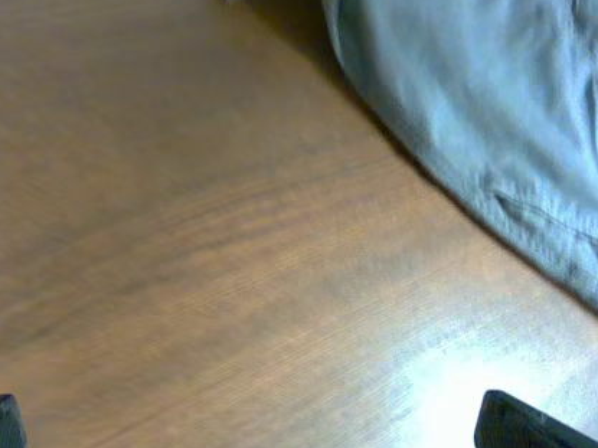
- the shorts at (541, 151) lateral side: Right
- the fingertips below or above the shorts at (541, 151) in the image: Below
